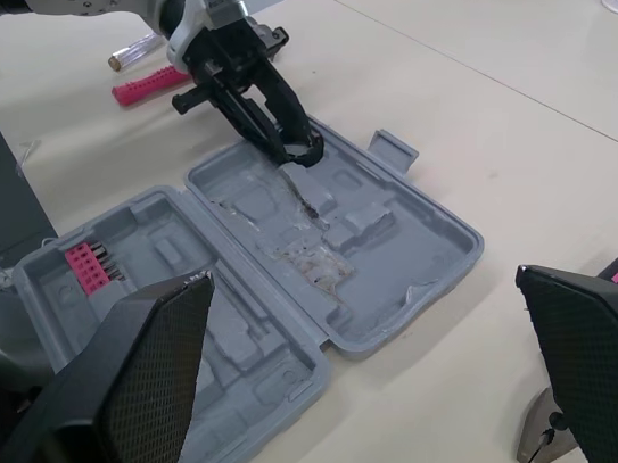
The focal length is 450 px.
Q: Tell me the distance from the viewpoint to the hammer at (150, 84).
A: approx. 443 mm
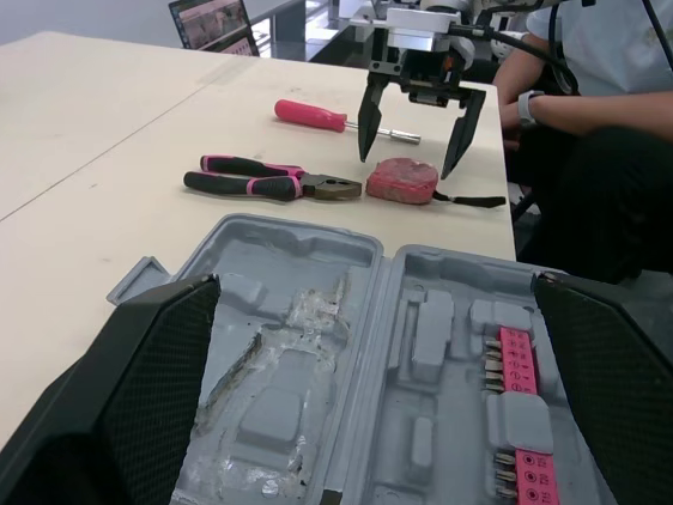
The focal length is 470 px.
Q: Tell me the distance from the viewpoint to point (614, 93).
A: approx. 940 mm
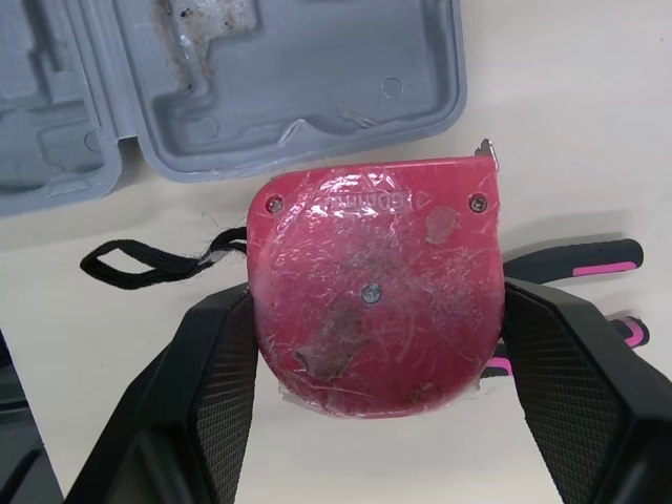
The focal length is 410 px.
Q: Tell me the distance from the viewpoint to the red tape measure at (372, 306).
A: approx. 90 mm
